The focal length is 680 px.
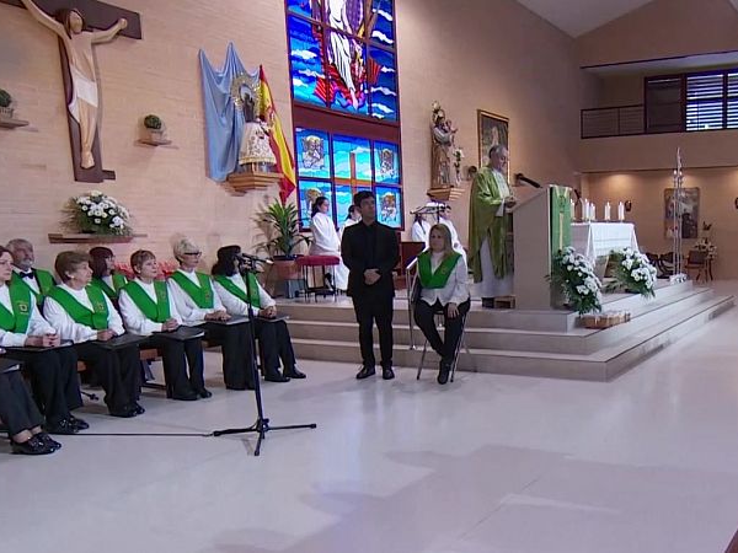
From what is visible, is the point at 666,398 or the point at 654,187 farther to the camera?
the point at 654,187

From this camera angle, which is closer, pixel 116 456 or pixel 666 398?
pixel 116 456

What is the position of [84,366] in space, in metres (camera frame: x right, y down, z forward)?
(-2.02, 0.64, 4.71)

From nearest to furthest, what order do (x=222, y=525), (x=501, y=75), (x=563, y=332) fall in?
(x=222, y=525) → (x=563, y=332) → (x=501, y=75)

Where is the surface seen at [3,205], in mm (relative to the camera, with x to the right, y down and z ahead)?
(-3211, -621, 5814)

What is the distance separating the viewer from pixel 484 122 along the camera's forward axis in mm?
13276

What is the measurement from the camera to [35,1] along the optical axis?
20.0 ft

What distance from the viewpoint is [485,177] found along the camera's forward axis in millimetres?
6721

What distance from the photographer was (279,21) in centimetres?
883

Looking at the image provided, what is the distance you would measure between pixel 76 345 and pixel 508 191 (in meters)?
4.24

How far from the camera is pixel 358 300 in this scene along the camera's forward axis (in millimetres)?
5680

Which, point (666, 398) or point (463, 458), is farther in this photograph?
point (666, 398)

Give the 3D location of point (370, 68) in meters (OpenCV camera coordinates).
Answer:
(0.02, -3.22, 10.45)

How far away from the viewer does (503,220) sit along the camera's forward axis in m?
6.56

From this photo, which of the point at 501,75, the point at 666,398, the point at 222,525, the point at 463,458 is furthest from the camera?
the point at 501,75

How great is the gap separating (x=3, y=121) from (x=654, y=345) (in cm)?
629

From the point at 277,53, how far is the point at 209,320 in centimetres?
464

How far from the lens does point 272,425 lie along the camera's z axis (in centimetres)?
439

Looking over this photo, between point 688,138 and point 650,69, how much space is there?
8.53 ft

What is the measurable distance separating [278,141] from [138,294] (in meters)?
4.03

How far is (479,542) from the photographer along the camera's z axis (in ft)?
8.77

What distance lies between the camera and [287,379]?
18.8 feet

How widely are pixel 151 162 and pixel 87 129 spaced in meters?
0.82
